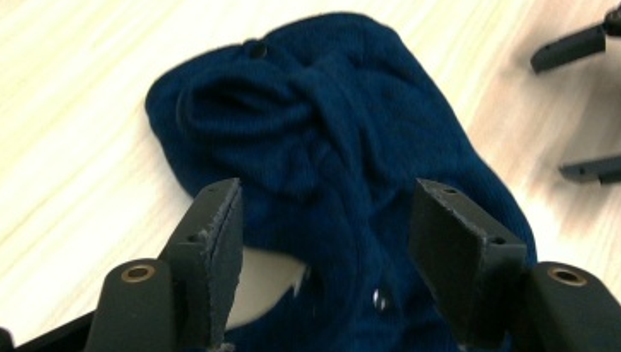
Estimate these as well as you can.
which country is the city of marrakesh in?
marrakesh is in morocco.
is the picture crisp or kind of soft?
it's kind of soft and a bit blurry, with fine detail hard to make out.
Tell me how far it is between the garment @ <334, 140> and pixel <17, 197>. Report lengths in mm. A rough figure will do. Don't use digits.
One hundred eighty-four millimetres.
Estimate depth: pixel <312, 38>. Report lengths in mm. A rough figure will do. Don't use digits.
Two hundred thirty-three millimetres.
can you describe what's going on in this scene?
a crumpled dark blue piece of fabric, likely a garment, lies on a pale wood-look surface. black gripper fingers come in from the bottom of the view on both sides, and some other dark mechanical parts poke in at the upper right.
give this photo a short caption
dark blue fabric below a robot gripper
